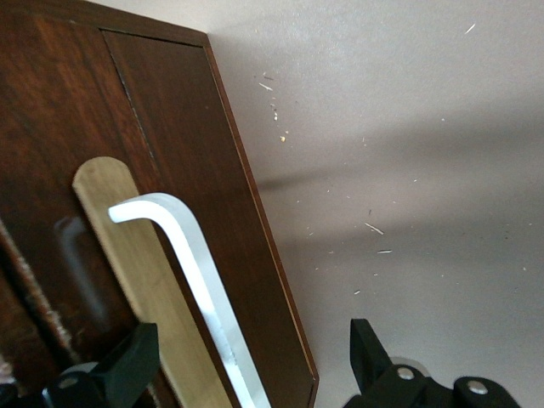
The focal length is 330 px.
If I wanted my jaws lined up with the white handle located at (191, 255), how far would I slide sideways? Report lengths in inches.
My estimate is 0.9 in to the left.
